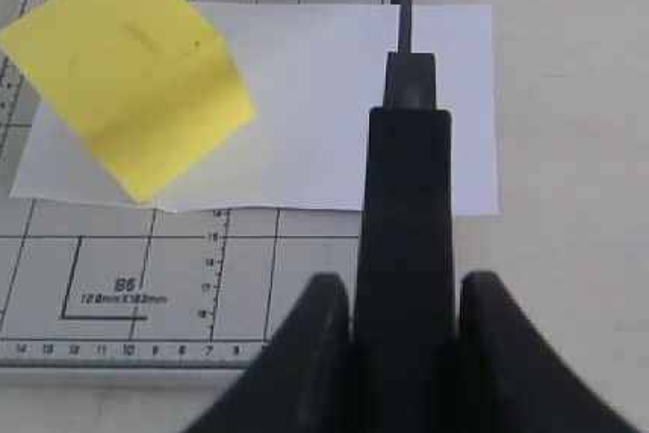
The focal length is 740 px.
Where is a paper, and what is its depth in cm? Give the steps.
Pixel: (139, 77)
Edge pixels: (64, 123), (205, 19)
Span in the image = sqrt((205 - 64)^2 + (123 - 19)^2) = 175 px
Actual span: about 6.0 cm
Distance = focal length * actual span / span in the image = 740 * 6.0 / 175 = 25.4 cm
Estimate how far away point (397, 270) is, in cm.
11.1
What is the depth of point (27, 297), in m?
0.287
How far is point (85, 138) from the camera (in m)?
0.255
